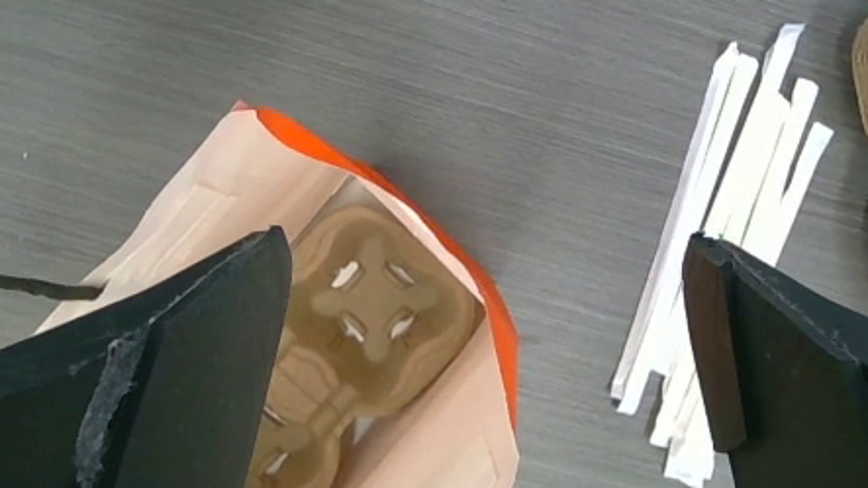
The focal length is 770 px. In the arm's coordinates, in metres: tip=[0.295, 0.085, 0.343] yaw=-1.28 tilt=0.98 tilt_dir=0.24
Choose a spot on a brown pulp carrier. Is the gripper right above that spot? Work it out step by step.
Brown pulp carrier: at (363, 318)
Going straight down, the gripper lands at: (451, 242)
Error right in the picture ≈ -0.053 m
Error up in the picture ≈ -0.047 m
Picture right, in the arm's axes = (cos(yaw), sin(yaw)) = (cos(-1.28), sin(-1.28)) = (0.287, -0.958)
Picture up, in the arm's axes = (-sin(yaw), cos(yaw)) = (0.958, 0.287)
Move = error right * picture right + error up * picture up = -0.053 * (0.287, -0.958) + (-0.047) * (0.958, 0.287) = (-0.060, 0.037) m
Goal = tip + move = (0.295, 0.085) + (-0.060, 0.037) = (0.235, 0.122) m
Distance to move = sqrt((-0.060)^2 + 0.037^2) = 0.070 m
Lined up (within 0.02 m)? 0.070 >= 0.02, so no
